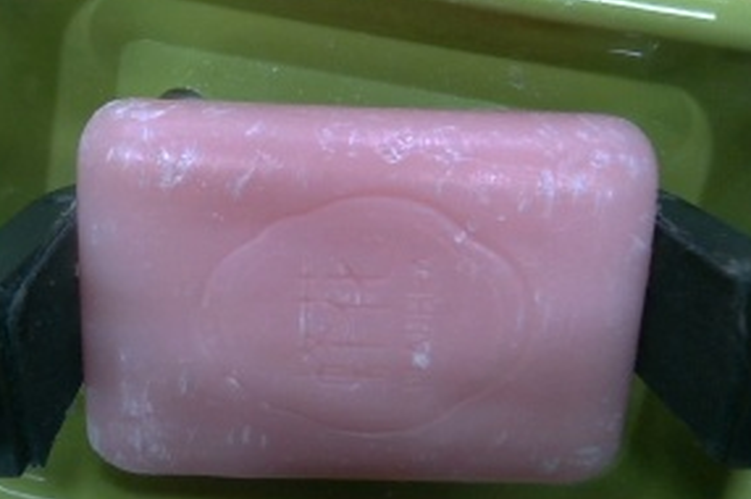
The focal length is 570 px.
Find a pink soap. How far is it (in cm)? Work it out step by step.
Location: (366, 266)
Edge pixels: (83, 284), (642, 302)
Apparent span = sqrt((642 - 83)**2 + (302 - 284)**2) = 559 px
Real span ~ 7.2 cm
Distance from the camera = focal length * real span / apparent span = 570 * 7.2 / 559 = 7.3 cm
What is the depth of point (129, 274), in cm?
7.0
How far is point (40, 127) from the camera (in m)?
0.093
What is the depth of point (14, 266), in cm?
6.6
